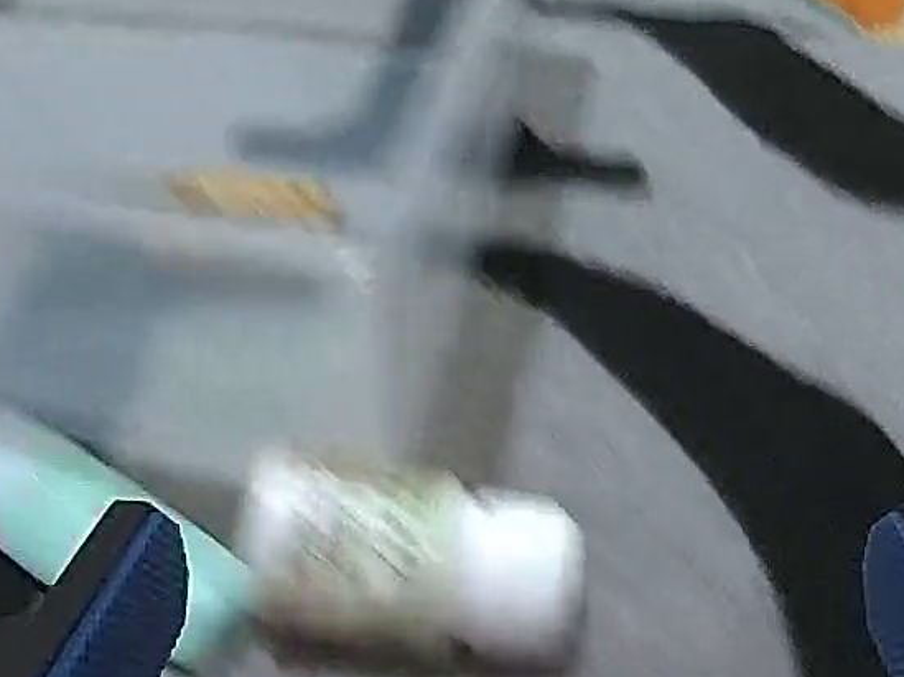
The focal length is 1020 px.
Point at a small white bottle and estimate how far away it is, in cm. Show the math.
Position in the image: (424, 564)
Edges: (238, 538), (580, 586)
Span in pixels = sqrt((580 - 238)^2 + (586 - 538)^2) = 345 px
Real span ≈ 5.2 cm
Depth = focal length * real span / span in pixels = 1020 * 5.2 / 345 = 15.4 cm
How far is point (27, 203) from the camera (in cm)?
13.6
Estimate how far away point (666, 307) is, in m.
0.216
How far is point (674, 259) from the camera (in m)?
0.226
